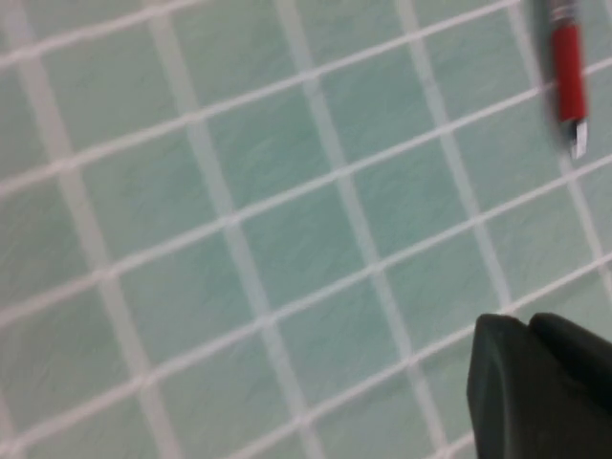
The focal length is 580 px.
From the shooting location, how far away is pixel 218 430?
0.696 feet

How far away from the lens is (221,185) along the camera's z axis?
0.217 m

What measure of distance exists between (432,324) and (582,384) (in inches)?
5.83

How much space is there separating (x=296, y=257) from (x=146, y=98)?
0.081 metres

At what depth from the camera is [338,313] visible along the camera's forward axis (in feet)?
0.743

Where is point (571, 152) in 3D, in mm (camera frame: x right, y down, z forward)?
(119, -37, 255)

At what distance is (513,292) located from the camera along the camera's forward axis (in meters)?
0.245

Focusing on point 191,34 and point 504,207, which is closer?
point 191,34

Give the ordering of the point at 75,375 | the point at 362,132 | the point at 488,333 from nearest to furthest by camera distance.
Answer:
the point at 488,333
the point at 75,375
the point at 362,132

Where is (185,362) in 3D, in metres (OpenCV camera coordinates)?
(-0.041, 0.046, 0.211)

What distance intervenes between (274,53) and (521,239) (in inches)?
5.05

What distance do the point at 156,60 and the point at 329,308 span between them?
0.114 metres

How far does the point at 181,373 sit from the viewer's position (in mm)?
210

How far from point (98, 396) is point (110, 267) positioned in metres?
0.045

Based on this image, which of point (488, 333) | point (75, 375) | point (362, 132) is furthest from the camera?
point (362, 132)

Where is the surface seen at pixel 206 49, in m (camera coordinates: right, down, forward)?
(-0.035, -0.071, 0.219)

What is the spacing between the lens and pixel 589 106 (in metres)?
0.259

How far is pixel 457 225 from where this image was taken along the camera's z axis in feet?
0.788

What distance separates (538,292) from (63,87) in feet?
0.670

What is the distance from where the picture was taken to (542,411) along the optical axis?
0.076 metres

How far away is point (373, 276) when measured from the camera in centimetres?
23.1

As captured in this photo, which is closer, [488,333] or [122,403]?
[488,333]
